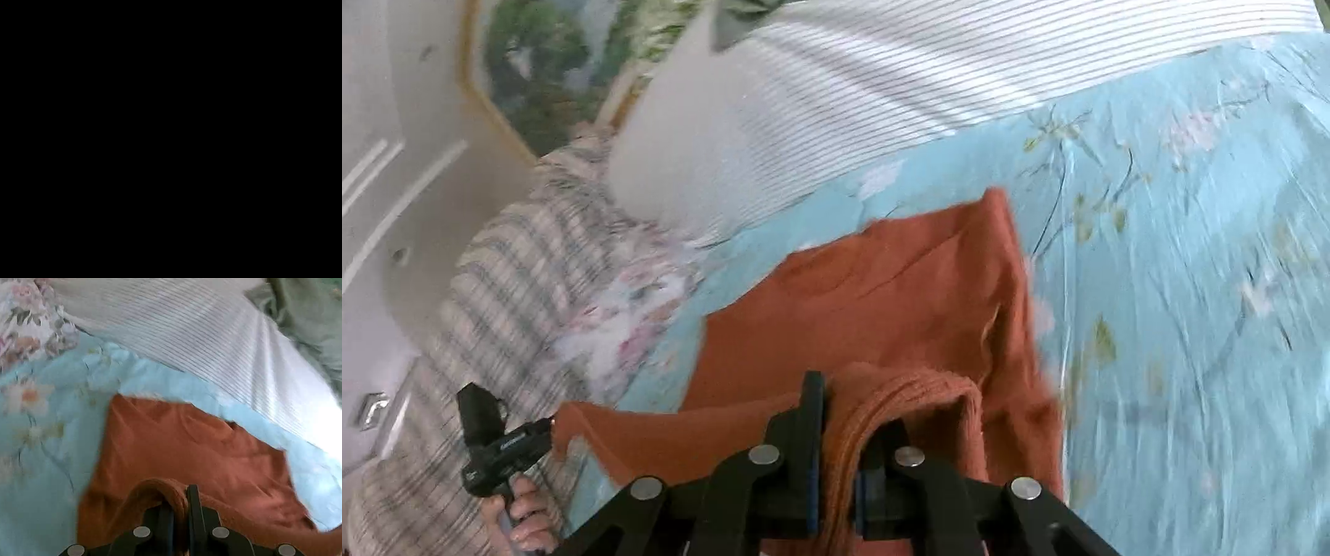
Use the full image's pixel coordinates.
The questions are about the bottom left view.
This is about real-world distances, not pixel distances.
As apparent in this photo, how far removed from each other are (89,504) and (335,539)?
269mm

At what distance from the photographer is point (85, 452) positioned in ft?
0.995

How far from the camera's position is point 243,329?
0.533 meters

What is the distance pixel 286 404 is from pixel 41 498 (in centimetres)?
73.3

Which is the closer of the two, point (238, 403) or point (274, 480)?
point (274, 480)

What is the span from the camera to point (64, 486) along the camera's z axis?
244 mm

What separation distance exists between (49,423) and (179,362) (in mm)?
390

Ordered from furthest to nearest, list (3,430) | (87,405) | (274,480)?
(274,480) → (87,405) → (3,430)

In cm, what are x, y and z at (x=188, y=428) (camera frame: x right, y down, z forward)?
(3.5, 2.4, 44.0)

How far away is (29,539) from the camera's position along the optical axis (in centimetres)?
16.8

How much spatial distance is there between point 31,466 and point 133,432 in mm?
169

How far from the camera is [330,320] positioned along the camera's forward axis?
0.504 m

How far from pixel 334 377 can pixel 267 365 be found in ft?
1.122

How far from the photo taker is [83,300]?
0.491m

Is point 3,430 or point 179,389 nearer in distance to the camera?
point 3,430

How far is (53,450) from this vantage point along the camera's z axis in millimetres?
277

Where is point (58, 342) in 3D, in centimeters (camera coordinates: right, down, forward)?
(-27.8, -19.0, 46.3)

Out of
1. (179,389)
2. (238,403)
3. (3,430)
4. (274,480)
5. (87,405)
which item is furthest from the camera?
(238,403)

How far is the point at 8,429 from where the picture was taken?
25.8 centimetres

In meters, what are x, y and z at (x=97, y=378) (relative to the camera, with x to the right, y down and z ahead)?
(-0.157, -0.084, 0.440)

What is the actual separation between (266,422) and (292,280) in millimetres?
477

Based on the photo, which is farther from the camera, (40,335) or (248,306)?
(248,306)

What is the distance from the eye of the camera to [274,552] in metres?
0.061
